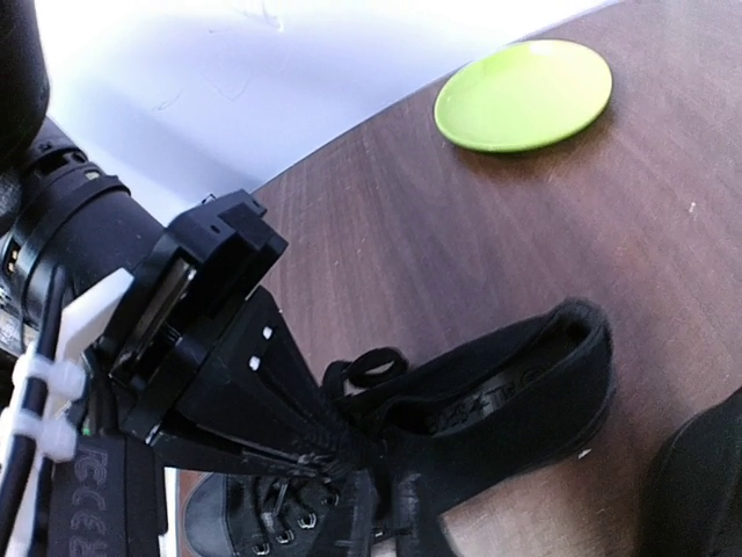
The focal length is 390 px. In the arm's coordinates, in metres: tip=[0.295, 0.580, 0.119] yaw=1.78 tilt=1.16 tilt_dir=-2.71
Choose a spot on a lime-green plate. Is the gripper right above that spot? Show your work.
Lime-green plate: at (522, 99)
Where the gripper would land: (478, 509)
Error right in the image ≈ 0.096 m
Error up in the image ≈ 0.279 m
Image right, in the arm's axes = (cos(yaw), sin(yaw)) = (cos(1.78), sin(1.78)) = (-0.208, 0.978)
Image up, in the arm's axes = (-sin(yaw), cos(yaw)) = (-0.978, -0.208)
Move = error right · image right + error up · image up = 0.096 · (-0.208, 0.978) + 0.279 · (-0.978, -0.208) = (-0.293, 0.036) m
Goal = tip + move = (0.295, 0.580) + (-0.293, 0.036) = (0.002, 0.616) m
Distance to move = √((-0.293)² + 0.036²) = 0.295 m
Lined up (within 0.02 m)? 0.295 ≥ 0.02, so no
